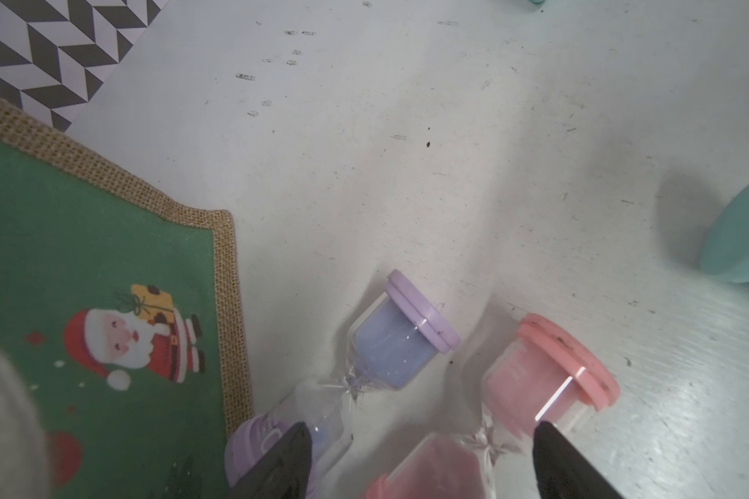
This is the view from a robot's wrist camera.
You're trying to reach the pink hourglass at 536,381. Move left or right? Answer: Right.
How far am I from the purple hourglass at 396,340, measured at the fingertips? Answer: Approx. 3.6 cm.
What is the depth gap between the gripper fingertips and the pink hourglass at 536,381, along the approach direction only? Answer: Approx. 2.0 cm.
